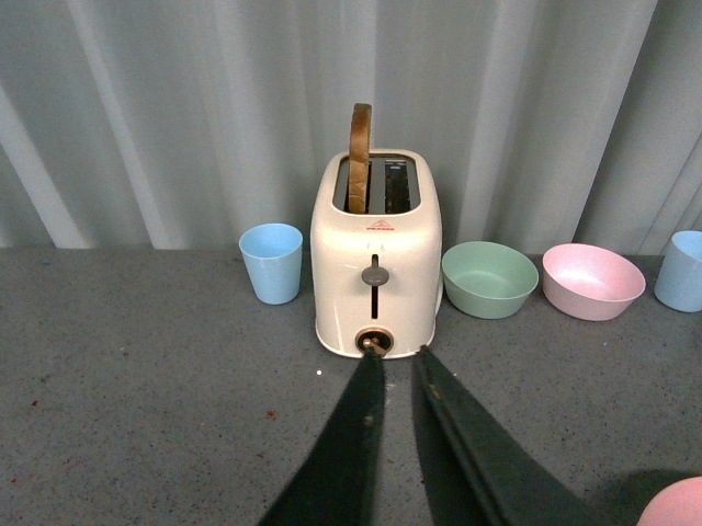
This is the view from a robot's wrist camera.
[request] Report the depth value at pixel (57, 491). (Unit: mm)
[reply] 369mm
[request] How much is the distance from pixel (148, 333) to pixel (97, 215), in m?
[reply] 0.260m
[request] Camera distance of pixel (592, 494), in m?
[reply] 0.363m
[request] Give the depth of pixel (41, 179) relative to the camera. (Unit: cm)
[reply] 60.0cm
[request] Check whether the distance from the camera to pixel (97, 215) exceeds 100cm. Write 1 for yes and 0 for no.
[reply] 0
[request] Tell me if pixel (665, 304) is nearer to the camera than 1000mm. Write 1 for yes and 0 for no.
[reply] 1
